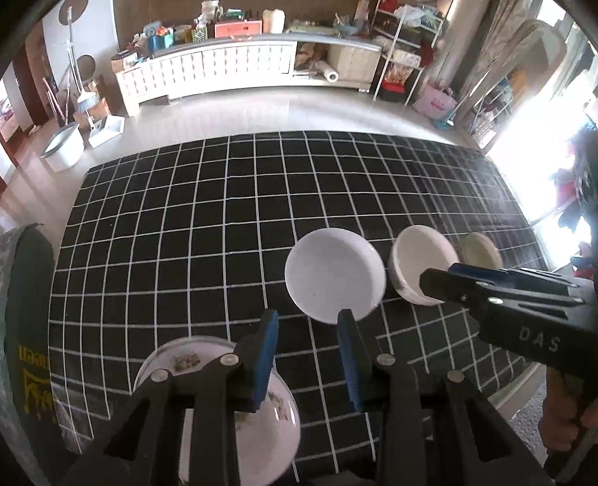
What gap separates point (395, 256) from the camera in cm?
27.4

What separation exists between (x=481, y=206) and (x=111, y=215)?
767mm

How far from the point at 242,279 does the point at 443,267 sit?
281mm

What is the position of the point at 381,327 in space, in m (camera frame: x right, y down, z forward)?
(0.108, 0.111, 0.286)

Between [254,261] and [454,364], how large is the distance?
335 mm

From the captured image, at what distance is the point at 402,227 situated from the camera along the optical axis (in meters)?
0.367

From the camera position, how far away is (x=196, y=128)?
1.086 meters

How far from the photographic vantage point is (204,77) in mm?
1118

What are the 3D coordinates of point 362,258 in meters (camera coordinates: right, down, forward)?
(0.078, 0.019, 0.282)

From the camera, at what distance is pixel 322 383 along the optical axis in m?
0.246

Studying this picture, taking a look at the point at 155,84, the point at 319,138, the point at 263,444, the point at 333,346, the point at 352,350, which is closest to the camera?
the point at 352,350

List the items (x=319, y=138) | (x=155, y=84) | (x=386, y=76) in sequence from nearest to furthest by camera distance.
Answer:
1. (x=319, y=138)
2. (x=155, y=84)
3. (x=386, y=76)

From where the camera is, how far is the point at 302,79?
1307mm

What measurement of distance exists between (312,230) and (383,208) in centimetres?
13.5

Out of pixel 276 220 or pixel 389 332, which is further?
pixel 276 220

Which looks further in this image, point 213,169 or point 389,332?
point 213,169

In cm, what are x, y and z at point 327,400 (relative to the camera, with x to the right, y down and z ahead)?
(3.3, 18.7, 23.5)

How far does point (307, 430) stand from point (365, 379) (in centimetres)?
22.7

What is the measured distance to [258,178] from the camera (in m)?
0.380

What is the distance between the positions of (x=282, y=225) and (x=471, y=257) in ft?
0.988

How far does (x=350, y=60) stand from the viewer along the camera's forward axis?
1.223m

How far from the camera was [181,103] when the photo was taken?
3.974 ft

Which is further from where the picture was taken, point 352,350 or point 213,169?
point 213,169
